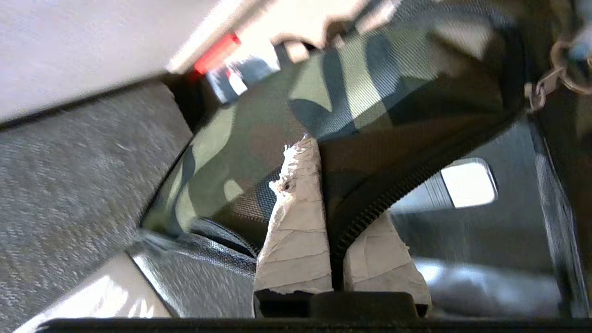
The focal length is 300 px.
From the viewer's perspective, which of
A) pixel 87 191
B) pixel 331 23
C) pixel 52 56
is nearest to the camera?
pixel 52 56

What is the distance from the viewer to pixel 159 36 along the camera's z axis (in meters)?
0.402

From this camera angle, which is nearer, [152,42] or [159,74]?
[152,42]

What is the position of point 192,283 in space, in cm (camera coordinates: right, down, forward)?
(-21.9, 23.9, 61.8)

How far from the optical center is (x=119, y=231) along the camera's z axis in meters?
0.517

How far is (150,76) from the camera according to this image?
57.7 cm

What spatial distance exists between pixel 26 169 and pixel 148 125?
7.47 inches

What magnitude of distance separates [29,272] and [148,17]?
0.416 meters

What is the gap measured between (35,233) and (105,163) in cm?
14.1

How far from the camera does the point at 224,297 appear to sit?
65.8 centimetres

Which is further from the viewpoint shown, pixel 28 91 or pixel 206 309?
pixel 206 309

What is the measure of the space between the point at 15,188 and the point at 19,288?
14.7cm

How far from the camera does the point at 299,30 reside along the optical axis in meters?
0.444

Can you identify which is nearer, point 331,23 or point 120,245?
point 331,23

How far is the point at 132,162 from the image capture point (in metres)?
0.537

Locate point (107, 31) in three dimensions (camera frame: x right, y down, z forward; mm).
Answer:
(-207, -149, 322)

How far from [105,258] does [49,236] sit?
0.088 meters

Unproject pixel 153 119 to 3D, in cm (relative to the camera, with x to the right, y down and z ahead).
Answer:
(-27.2, -9.3, 56.2)

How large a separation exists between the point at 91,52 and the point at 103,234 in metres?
0.304

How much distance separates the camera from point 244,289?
0.684m

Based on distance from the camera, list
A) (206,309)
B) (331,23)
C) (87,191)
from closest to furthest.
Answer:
(331,23) → (87,191) → (206,309)

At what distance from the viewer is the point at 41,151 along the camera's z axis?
1.506 ft

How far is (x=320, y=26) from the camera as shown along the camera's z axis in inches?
16.37
